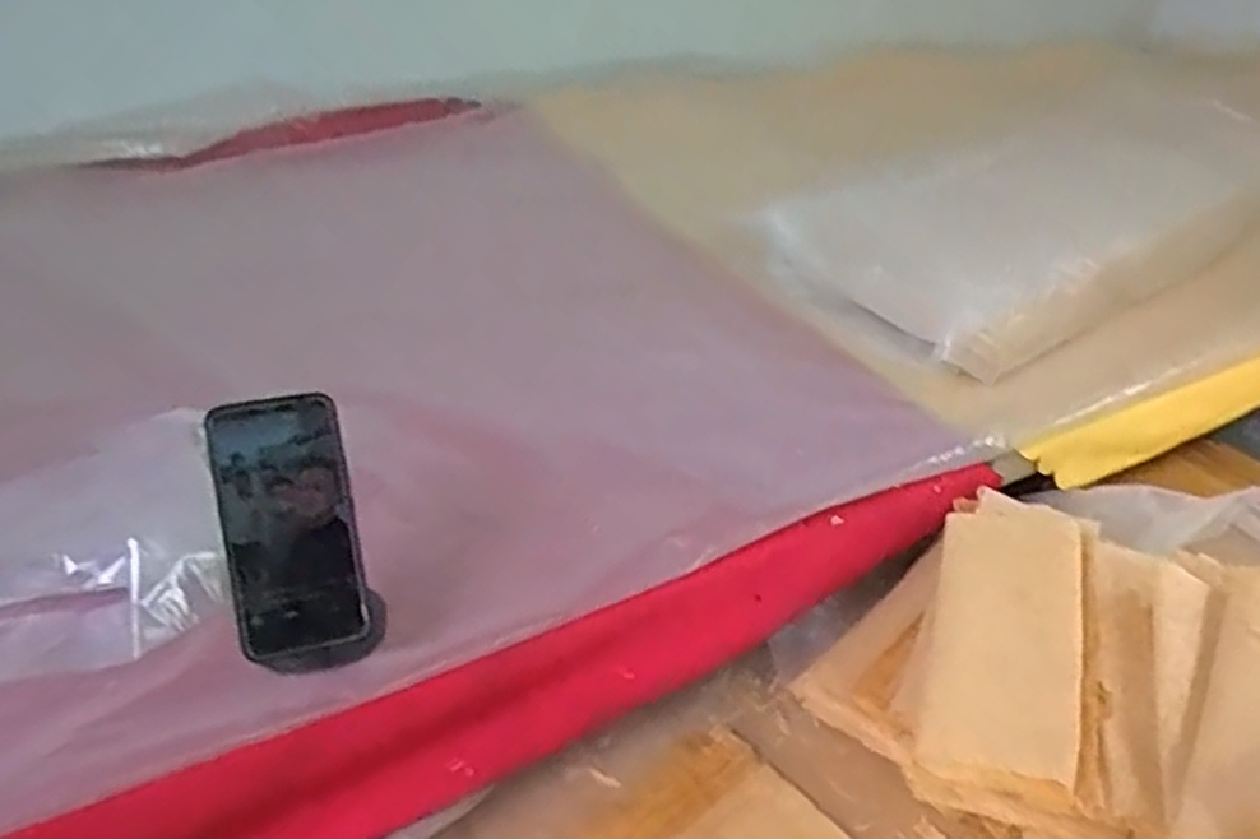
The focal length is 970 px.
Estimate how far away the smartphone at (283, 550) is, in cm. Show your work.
Edges: (271, 398), (321, 670)
Actual size across the view ≈ 18.1 cm
Size in pixels = √((321 - 271)² + (670 - 398)²) = 277 px
Distance = focal length · actual size / size in pixels = 970 · 18.1 / 277 = 63.4 cm
